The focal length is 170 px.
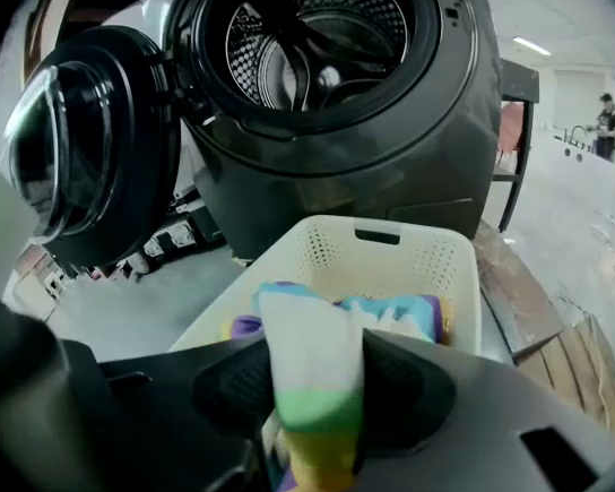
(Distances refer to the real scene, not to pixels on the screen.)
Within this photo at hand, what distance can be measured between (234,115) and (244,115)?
0.063ft

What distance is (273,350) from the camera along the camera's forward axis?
7.7 centimetres

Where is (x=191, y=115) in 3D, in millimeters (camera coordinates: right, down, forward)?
(-210, -229, 230)

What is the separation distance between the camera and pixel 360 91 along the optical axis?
19.1 centimetres

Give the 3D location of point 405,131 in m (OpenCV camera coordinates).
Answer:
(0.141, -0.170, 0.199)

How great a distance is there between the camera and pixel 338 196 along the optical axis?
280mm

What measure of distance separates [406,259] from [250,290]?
0.227 metres

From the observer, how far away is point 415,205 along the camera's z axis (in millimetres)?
260

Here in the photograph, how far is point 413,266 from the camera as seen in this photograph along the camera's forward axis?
223mm

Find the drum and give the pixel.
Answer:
(311, 42)

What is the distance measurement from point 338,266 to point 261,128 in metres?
0.271

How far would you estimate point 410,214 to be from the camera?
0.272 meters

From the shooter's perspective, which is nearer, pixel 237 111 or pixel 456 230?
pixel 237 111

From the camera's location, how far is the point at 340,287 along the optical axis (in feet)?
1.072

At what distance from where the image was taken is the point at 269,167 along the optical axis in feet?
0.904

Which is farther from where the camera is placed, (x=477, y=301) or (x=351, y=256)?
(x=351, y=256)

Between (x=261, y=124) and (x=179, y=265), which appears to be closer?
(x=261, y=124)

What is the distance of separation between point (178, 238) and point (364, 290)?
658 mm

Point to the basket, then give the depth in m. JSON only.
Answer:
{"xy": [413, 244], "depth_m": 0.211}
